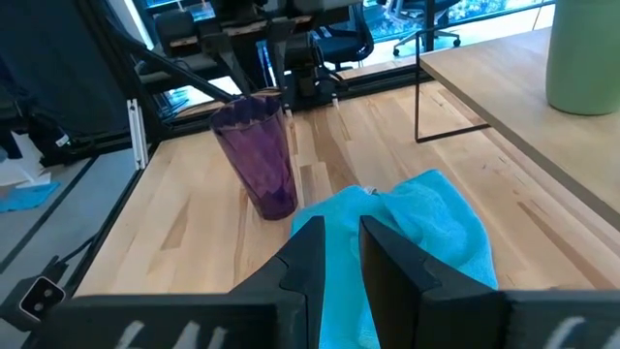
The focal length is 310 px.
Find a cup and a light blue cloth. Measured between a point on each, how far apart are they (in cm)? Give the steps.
Cup: at (248, 137), depth ≈ 35.5 cm
Light blue cloth: at (424, 209), depth ≈ 35.8 cm
Offset across the image ≈ 21.7 cm
Depth offset = 35.8 - 35.5 = 0.3 cm
Distance = √(offset across the image² + depth offset²) = √(21.7² + 0.3²) = 21.7 cm
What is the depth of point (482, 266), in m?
0.305
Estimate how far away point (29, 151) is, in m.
2.451
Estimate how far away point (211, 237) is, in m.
0.441
